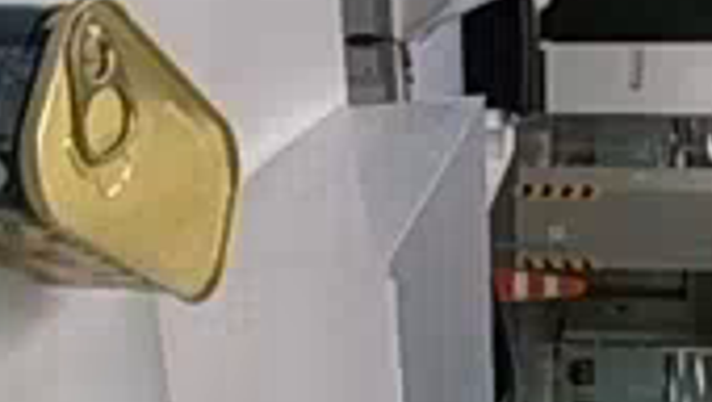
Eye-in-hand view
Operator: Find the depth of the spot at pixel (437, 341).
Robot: The distance between the lens and the spot at pixel (437, 341) is 61.0 centimeters.
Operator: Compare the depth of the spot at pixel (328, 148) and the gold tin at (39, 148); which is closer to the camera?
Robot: Between the gold tin at (39, 148) and the spot at pixel (328, 148), the nearer to the camera turns out to be the gold tin at (39, 148).
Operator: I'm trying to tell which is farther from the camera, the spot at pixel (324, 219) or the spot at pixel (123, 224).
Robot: Between the spot at pixel (324, 219) and the spot at pixel (123, 224), the greater distance from the camera belongs to the spot at pixel (324, 219).
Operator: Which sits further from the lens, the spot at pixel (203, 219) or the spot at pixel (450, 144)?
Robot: Checking the spot at pixel (450, 144) against the spot at pixel (203, 219), the farther from the camera turns out to be the spot at pixel (450, 144).
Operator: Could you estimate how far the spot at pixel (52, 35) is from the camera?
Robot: From the viewpoint of this photo, the spot at pixel (52, 35) is 20.2 centimeters away.
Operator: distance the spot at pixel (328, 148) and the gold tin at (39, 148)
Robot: A straight line from the spot at pixel (328, 148) to the gold tin at (39, 148) would be 26.8 centimeters long.
